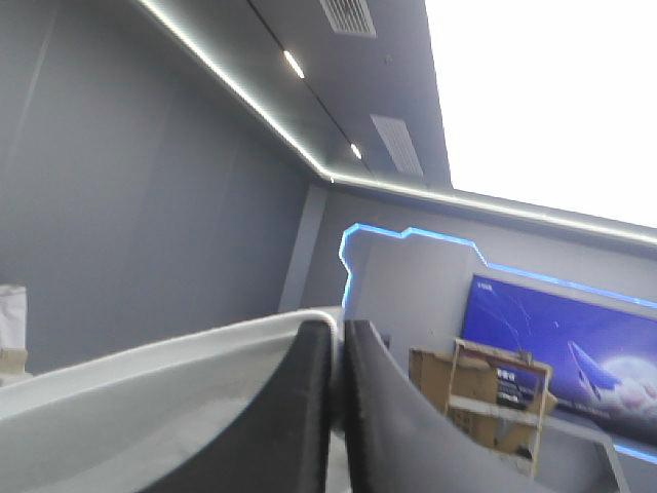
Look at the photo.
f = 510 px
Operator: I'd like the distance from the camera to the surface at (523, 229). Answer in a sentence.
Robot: The camera sees the surface at (523, 229) at a depth of 3.82m.
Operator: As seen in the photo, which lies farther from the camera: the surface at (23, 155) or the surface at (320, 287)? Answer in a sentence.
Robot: Looking at the surface at (23, 155) and the surface at (320, 287), the one further back is the surface at (320, 287).
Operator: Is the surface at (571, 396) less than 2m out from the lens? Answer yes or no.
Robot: no
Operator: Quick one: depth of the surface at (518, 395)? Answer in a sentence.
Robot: Along the camera's viewing axis, the surface at (518, 395) is 3.16m out.
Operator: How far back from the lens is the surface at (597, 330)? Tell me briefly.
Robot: The surface at (597, 330) sits 3.69m from the camera.
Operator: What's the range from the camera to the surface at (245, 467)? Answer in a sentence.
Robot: The distance between the lens and the surface at (245, 467) is 0.06m.
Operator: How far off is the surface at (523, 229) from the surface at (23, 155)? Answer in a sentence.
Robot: The distance of the surface at (23, 155) from the surface at (523, 229) is about 3.24m.
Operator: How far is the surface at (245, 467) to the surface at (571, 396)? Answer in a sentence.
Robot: Measured point to point, the surface at (245, 467) and the surface at (571, 396) are 4.12m apart.
